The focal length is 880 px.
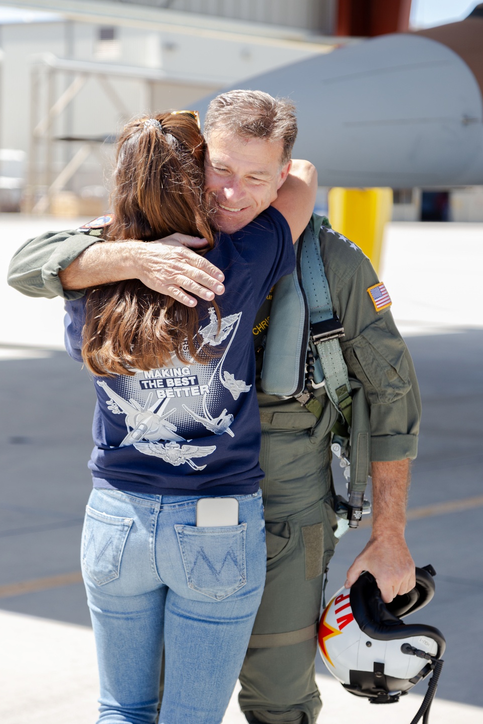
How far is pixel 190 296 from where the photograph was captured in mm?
1820

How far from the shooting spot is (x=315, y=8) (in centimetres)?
1209

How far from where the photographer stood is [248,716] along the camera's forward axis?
2.33 m

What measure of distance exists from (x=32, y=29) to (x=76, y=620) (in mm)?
50412

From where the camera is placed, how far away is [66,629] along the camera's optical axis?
3.83 metres

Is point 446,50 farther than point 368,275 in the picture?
Yes

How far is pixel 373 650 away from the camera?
85.1 inches

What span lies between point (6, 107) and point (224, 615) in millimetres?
53712

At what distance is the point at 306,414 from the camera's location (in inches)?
91.2

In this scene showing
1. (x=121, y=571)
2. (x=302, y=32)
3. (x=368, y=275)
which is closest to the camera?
(x=121, y=571)

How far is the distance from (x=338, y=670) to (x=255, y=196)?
120 cm

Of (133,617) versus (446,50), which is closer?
(133,617)

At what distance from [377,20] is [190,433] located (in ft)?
35.8

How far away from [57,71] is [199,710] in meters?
39.8

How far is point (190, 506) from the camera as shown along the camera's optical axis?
1.91 metres

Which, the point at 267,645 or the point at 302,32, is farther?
the point at 302,32

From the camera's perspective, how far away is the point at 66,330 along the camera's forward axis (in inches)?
80.8

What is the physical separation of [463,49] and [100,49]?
145 ft

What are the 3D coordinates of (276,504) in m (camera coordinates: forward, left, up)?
(2.28, -0.09, -0.37)

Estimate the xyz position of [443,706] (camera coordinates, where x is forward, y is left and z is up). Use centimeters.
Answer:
(325, -75, -128)

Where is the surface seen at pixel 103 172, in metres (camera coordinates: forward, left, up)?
(2.18, 0.34, 0.47)

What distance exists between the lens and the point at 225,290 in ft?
6.21

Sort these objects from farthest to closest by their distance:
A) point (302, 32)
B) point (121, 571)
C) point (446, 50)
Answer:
point (302, 32)
point (446, 50)
point (121, 571)
